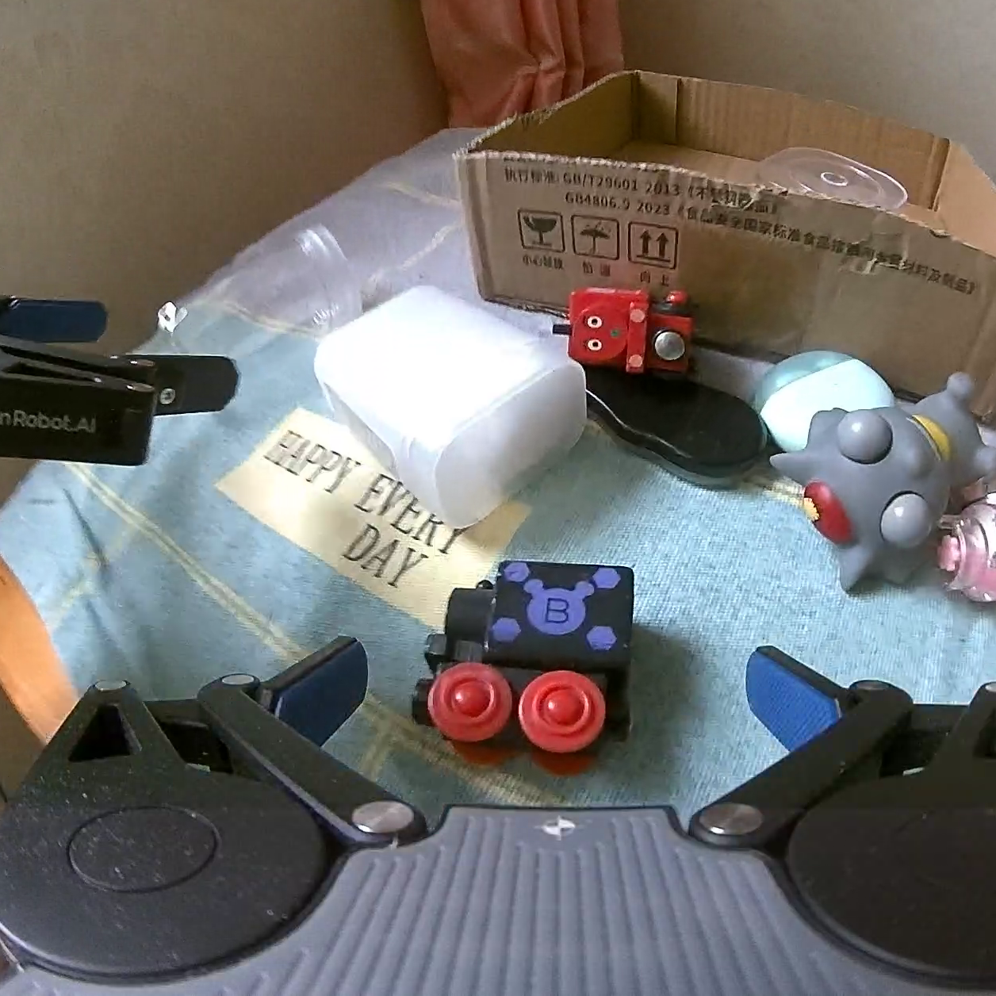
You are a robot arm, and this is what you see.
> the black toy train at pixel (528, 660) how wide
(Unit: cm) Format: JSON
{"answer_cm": 5}
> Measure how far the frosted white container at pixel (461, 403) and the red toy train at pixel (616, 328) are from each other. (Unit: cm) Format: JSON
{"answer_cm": 7}
